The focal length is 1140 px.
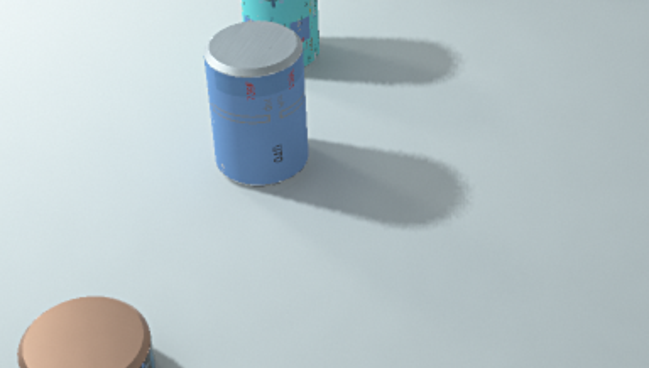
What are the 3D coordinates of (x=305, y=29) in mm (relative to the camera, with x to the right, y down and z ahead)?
(-16, -133, 981)

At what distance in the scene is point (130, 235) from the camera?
84.6 cm

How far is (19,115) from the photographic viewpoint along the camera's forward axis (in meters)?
0.970

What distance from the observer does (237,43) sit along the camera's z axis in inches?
33.18

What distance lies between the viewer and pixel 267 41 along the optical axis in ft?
2.766

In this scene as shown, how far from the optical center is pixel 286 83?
0.831 meters

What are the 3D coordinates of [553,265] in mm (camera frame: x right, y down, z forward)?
(157, 56, 810)

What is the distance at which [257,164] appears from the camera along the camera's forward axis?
0.867 meters

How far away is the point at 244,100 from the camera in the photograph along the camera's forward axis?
829 mm

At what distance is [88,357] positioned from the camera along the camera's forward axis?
70.7 cm
